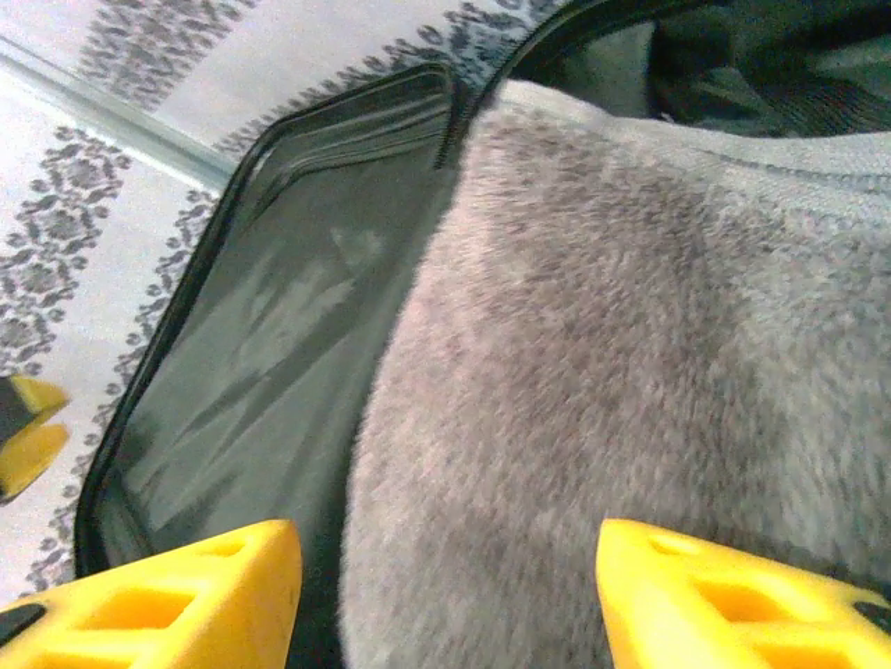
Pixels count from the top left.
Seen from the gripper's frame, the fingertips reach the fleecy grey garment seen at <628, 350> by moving 3.6 cm right, 2.4 cm up and 2.8 cm forward.
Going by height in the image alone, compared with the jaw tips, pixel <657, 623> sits lower.
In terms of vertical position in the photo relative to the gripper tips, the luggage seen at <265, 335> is further up.
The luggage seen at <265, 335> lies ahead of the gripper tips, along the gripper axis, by 25.3 cm.
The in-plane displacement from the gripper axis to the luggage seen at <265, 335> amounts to 11.7 cm left and 7.9 cm down.
